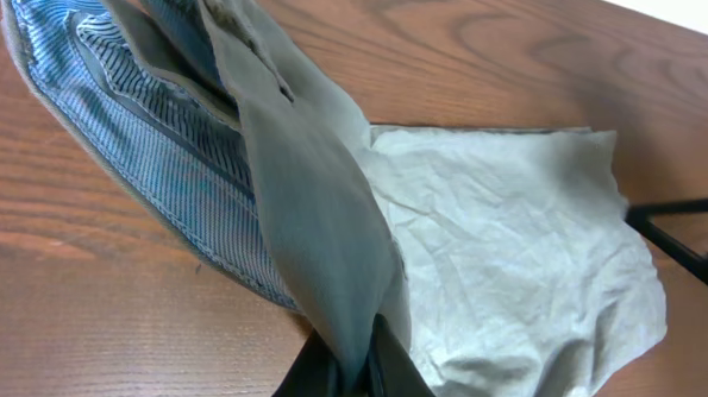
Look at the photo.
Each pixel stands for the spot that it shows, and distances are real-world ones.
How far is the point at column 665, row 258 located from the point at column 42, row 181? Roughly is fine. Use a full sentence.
The Euclidean distance from the point at column 665, row 258 to the point at column 42, row 181 measures 61 cm.

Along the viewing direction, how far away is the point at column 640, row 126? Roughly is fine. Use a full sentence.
The distance from the camera to the point at column 640, row 126 comes out to 48 cm.

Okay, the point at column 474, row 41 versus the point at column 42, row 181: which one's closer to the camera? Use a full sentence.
Between the point at column 42, row 181 and the point at column 474, row 41, the nearer to the camera turns out to be the point at column 42, row 181.

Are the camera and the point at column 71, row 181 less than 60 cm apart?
Yep.

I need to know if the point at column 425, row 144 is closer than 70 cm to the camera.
Yep.

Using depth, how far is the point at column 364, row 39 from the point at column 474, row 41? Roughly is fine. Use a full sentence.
The distance of the point at column 364, row 39 from the point at column 474, row 41 is about 13 cm.

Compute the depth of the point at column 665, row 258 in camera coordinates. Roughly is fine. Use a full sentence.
Measured from the camera, the point at column 665, row 258 is 45 cm away.

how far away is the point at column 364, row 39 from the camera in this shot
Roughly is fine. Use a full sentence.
Measured from the camera, the point at column 364, row 39 is 37 cm away.

